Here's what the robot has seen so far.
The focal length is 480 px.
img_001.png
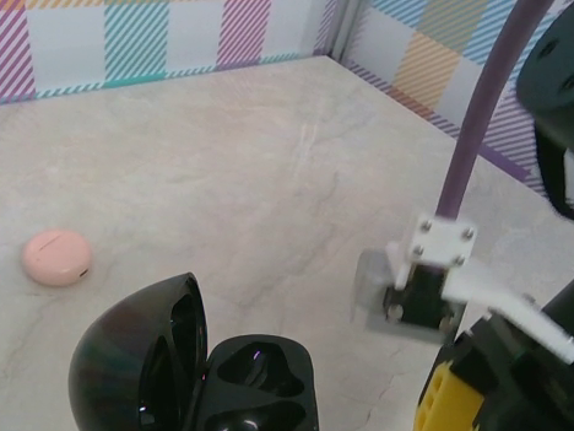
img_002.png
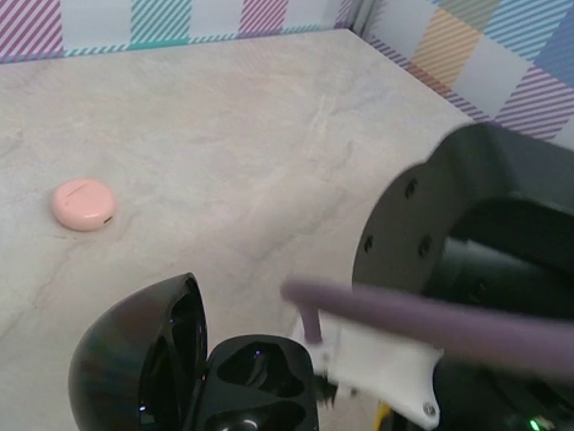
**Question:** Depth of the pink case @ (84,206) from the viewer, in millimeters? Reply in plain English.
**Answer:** I'd say 376 millimetres.

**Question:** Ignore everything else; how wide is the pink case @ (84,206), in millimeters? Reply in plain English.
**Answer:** I'd estimate 48 millimetres.

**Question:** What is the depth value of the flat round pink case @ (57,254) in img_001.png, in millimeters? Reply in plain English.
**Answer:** I'd say 355 millimetres.

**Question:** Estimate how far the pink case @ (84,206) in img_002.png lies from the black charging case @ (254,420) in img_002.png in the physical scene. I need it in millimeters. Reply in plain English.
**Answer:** Approximately 336 millimetres.

